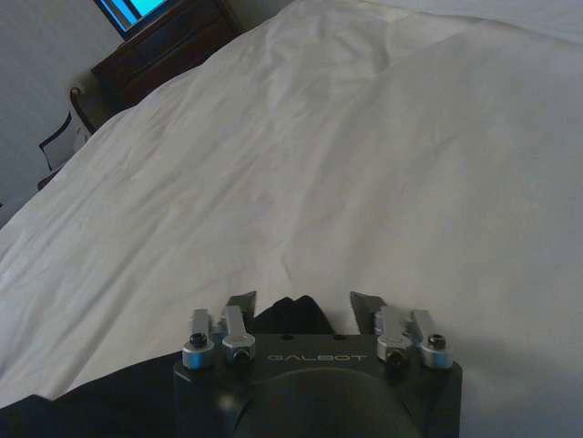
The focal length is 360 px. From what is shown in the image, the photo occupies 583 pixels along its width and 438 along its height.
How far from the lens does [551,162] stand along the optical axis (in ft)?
0.687

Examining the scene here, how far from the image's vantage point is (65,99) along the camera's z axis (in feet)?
10.534

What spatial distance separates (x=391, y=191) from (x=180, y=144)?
18.89 inches

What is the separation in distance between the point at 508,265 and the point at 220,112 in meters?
0.567

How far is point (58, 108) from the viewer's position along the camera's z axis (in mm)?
3258

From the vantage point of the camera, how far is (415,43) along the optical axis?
1.556ft

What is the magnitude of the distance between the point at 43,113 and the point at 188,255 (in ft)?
12.348

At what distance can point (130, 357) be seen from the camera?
302mm

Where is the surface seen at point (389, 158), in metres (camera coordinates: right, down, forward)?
(0.084, -0.052, 0.293)

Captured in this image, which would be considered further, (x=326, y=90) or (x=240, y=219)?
(x=326, y=90)

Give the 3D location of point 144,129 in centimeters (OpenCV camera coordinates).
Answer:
(-36.7, -23.7, 91.0)

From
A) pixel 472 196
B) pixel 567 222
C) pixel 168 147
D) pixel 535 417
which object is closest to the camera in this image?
pixel 535 417

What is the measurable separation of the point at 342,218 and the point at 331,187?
0.041 meters

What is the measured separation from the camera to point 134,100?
2.842m

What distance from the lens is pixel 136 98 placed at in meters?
2.833

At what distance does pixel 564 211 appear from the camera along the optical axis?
7.33 inches

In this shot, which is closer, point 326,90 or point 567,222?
point 567,222

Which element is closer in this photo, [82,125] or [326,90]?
[326,90]

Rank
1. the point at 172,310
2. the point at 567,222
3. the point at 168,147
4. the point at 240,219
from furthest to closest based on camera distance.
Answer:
the point at 168,147 → the point at 240,219 → the point at 172,310 → the point at 567,222

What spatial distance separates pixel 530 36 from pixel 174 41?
2802 mm

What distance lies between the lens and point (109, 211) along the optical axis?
1.886 ft

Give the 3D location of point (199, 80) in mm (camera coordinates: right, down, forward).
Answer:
(-262, -421, 1063)

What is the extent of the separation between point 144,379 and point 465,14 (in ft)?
1.550
